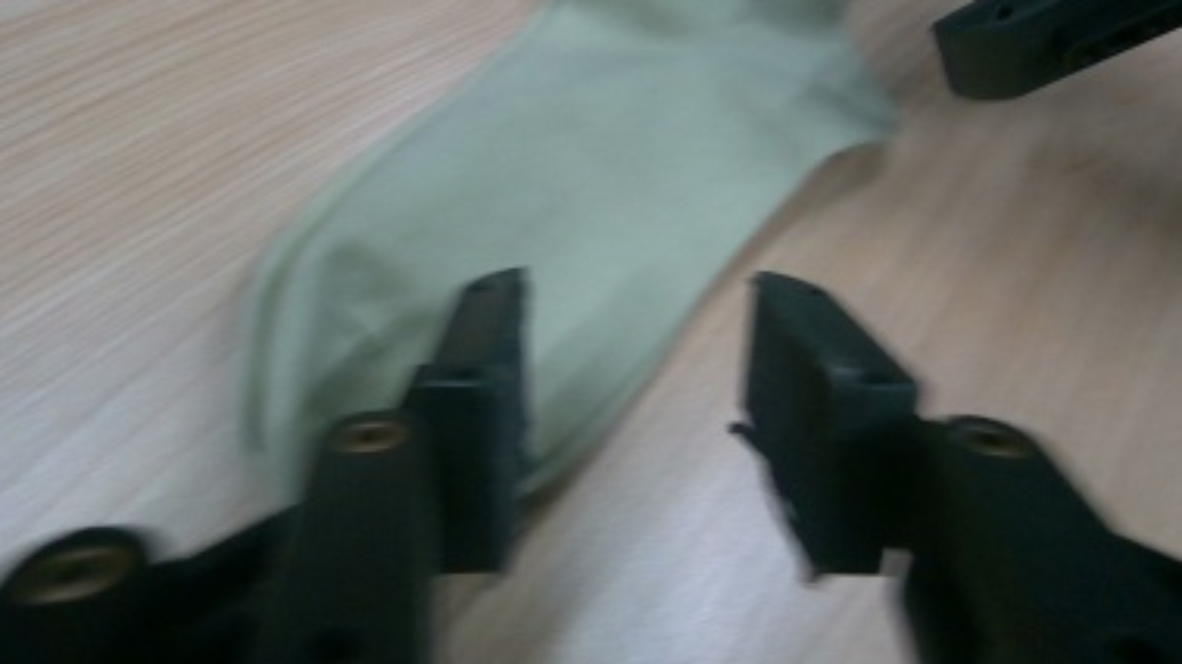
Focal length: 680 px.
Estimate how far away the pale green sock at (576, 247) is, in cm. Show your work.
Physical size ≈ 7.8 cm
Opposite edges: (438, 109), (670, 341)
Apparent size = √((670 - 438)² + (341 - 109)²) = 328 px
Depth = focal length · physical size / apparent size = 680 · 7.8 / 328 = 16.2 cm
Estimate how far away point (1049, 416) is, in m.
0.17
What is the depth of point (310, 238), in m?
0.13
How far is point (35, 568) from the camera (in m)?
0.06
